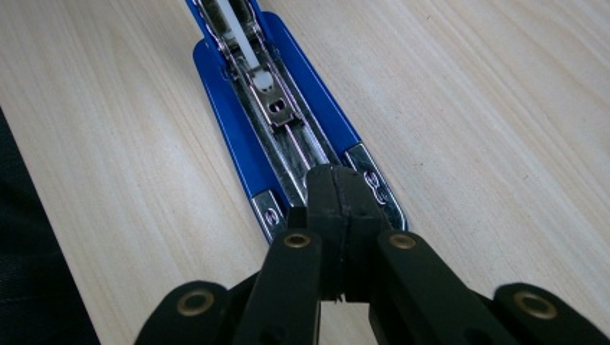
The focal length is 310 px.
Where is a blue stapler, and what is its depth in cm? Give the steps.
Position in the image: (288, 132)
Edge pixels: (230, 151), (331, 96)
Apparent size = √((331 − 230)² + (151 − 96)²) = 115 px
Physical size ≈ 5.3 cm
Distance from the camera = focal length × physical size ÷ apparent size = 310 × 5.3 ÷ 115 = 14.3 cm
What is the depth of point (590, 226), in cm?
13.8
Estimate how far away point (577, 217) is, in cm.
13.9
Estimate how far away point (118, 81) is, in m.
0.164
